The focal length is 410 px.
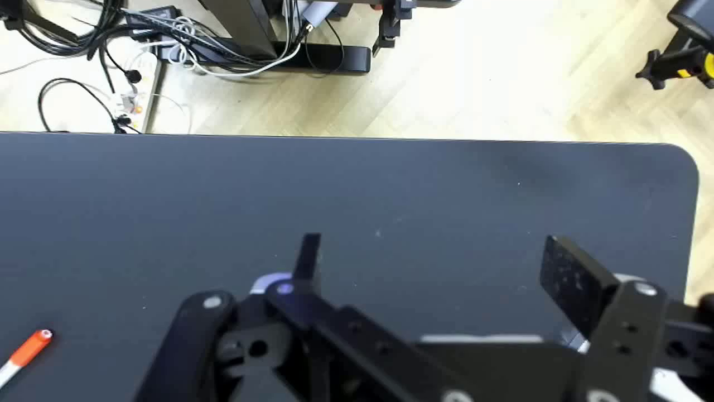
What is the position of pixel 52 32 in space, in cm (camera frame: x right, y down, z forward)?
(-90.5, -50.3, 120.7)

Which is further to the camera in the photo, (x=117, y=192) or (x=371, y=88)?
(x=371, y=88)

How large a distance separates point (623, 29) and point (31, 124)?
2.035 m

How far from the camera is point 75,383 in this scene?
0.515 m

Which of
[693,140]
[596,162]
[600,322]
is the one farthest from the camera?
[693,140]

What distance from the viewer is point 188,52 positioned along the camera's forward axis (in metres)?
1.305

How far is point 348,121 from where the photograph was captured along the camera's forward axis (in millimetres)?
1398

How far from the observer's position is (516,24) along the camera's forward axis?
1.395 metres

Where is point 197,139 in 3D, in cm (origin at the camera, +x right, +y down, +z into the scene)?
(-19.1, -7.6, 48.5)

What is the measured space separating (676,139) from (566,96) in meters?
0.453

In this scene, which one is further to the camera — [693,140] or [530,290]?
[693,140]

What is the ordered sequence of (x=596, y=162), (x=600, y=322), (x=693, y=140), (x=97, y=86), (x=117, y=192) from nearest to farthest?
(x=600, y=322) < (x=117, y=192) < (x=596, y=162) < (x=97, y=86) < (x=693, y=140)

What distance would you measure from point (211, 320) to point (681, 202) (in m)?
0.655

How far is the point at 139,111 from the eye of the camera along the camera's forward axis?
4.361 feet

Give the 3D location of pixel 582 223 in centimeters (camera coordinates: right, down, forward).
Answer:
(29.6, 2.7, 54.3)

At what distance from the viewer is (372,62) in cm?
137.9

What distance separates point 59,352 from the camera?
1.668ft

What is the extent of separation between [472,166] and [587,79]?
1190mm

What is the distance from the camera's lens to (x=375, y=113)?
4.593 ft

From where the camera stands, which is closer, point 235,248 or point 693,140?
point 235,248

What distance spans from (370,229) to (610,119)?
1.330 metres

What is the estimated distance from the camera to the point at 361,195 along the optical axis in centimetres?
51.2

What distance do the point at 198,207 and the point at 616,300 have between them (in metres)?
0.471
